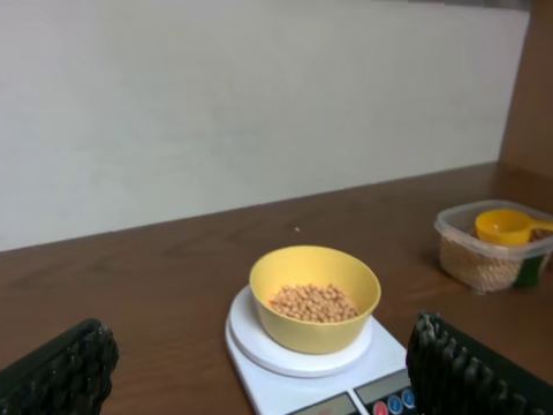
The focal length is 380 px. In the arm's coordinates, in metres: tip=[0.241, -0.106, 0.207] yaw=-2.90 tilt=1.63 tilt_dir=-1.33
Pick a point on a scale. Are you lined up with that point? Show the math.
Scale: pixel (346, 382)
Spot straight below the gripper: below the image
Error right in the image: about 0.076 m
Error up in the image: about 0.159 m
Image right, in the arm's axes = (cos(yaw), sin(yaw)) = (cos(-2.90), sin(-2.90)) = (-0.971, -0.239)
Image up, in the arm's axes = (-sin(yaw), cos(yaw)) = (0.239, -0.971)
Move = error right * image right + error up * image up = 0.076 * (-0.971, -0.239) + 0.159 * (0.239, -0.971) = (-0.036, -0.173) m
Target = tip + move = (0.241, -0.106) + (-0.036, -0.173) = (0.205, -0.279) m
Length of the move = sqrt((-0.036)^2 + (-0.173)^2) = 0.177 m
Lined up (within 0.02 m)? 0.177 >= 0.02, so no
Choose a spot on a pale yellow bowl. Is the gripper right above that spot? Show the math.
Pale yellow bowl: pixel (302, 264)
Spot straight below the gripper: below the image
Error right in the image: about 0.047 m
Error up in the image: about 0.271 m
Image right, in the arm's axes = (cos(yaw), sin(yaw)) = (cos(-2.90), sin(-2.90)) = (-0.971, -0.239)
Image up, in the arm's axes = (-sin(yaw), cos(yaw)) = (0.239, -0.971)
Move = error right * image right + error up * image up = 0.047 * (-0.971, -0.239) + 0.271 * (0.239, -0.971) = (0.019, -0.274) m
Target = tip + move = (0.241, -0.106) + (0.019, -0.274) = (0.260, -0.380) m
Length of the move = sqrt(0.019^2 + (-0.274)^2) = 0.275 m
Lined up (within 0.02 m)? 0.275 >= 0.02, so no
